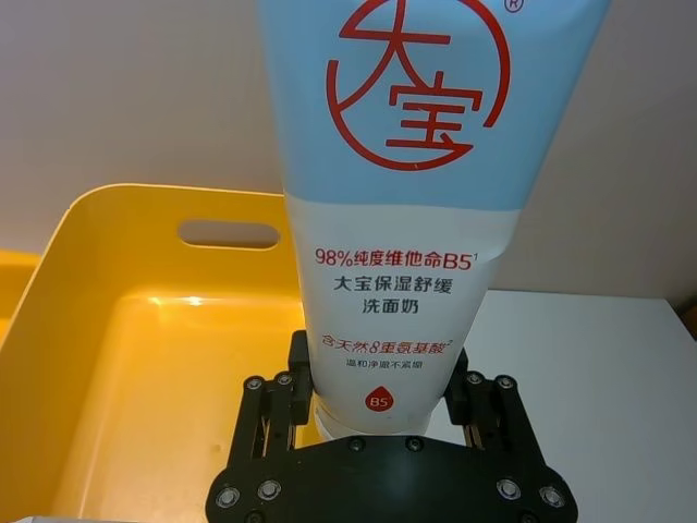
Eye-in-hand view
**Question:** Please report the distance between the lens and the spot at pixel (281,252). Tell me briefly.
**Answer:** Approximately 0.368 metres.

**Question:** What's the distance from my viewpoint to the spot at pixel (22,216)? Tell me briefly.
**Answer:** It's 0.339 metres away.

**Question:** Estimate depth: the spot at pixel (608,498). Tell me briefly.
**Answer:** It's 0.365 metres away.

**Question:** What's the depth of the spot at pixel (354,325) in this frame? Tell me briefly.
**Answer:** 0.124 metres or so.

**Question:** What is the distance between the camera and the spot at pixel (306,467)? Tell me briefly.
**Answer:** About 0.114 metres.

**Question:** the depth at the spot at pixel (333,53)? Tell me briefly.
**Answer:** 0.079 metres from the camera.

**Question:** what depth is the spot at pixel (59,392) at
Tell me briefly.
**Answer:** I'd estimate 0.267 metres.

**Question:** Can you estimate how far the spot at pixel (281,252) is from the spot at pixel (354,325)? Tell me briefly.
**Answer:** Straight line: 0.253 metres.

